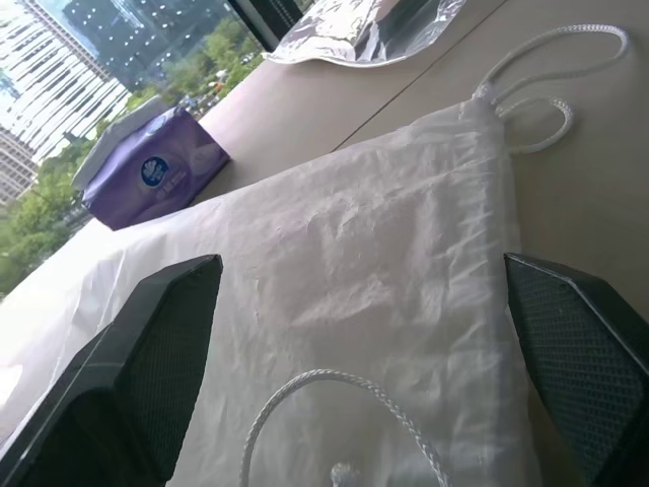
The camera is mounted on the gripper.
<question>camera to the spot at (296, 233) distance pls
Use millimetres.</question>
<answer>151 mm</answer>
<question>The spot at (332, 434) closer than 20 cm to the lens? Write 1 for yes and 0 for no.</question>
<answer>1</answer>
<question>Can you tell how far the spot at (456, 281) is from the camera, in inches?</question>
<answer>4.1 in</answer>
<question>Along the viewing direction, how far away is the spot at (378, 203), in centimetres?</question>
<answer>13.8 cm</answer>
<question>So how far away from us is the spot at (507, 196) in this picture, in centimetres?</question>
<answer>11.5 cm</answer>
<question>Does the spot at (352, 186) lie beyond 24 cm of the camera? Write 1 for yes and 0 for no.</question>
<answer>0</answer>
